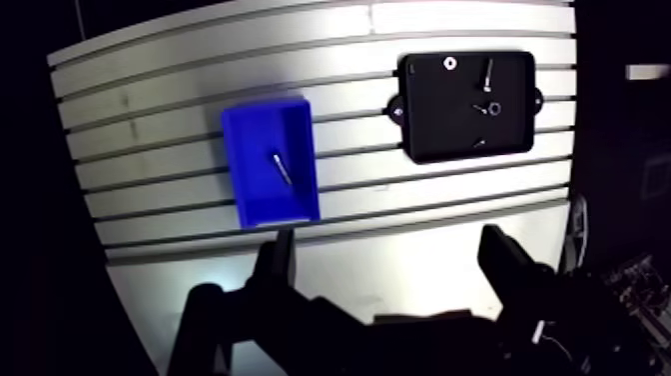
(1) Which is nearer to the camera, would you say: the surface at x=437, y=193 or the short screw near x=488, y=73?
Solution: It's the short screw near x=488, y=73.
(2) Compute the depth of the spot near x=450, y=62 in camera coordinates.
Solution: The camera is 0.474 meters from the spot near x=450, y=62.
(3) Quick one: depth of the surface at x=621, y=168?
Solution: Estimated at 1.588 meters.
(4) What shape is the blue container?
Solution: The blue container is rectangular.
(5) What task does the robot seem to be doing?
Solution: It seems to be sorting or moving small metal hardware between two containers.
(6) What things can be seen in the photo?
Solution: There is a blue bin, a black tray, some small metal hardware, a pale slotted surface and dark gripper fingers.
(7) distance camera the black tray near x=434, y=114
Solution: 0.502 meters.
